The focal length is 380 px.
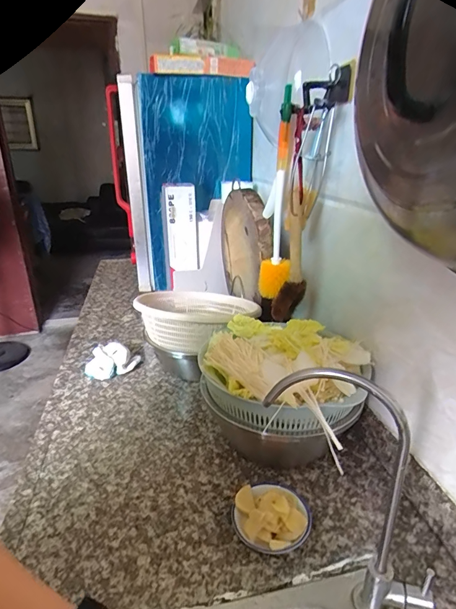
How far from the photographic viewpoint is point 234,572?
0.428 meters

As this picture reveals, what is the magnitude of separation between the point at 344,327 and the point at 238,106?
0.723 meters

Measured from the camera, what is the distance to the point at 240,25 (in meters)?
1.186

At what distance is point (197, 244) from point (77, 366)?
18.51 inches

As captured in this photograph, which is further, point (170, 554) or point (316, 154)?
point (316, 154)

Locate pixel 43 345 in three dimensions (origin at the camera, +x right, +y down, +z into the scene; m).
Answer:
(-1.227, 0.274, 2.508)

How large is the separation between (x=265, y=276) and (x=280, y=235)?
0.270 ft

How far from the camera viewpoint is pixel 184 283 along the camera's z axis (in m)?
1.167

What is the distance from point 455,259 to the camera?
0.341 meters

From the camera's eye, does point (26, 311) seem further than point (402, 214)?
Yes

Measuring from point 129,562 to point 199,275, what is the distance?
2.673 ft

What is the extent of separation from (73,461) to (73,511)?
0.299ft

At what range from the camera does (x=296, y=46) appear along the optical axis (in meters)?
0.735

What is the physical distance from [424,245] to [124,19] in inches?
98.57

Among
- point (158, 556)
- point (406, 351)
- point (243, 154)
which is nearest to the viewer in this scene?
point (158, 556)

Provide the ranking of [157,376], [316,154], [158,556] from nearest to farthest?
[158,556] < [316,154] < [157,376]

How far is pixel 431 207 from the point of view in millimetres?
303

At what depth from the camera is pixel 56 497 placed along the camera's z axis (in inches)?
20.36

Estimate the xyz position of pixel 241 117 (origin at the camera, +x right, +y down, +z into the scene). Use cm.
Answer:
(3.8, -53.2, 107.2)

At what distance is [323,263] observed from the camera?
75.5 cm

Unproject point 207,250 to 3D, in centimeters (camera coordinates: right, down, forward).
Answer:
(-6.2, -16.1, 112.2)

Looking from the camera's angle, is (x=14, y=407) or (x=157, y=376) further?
(x=14, y=407)

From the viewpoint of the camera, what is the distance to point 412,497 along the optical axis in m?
0.507
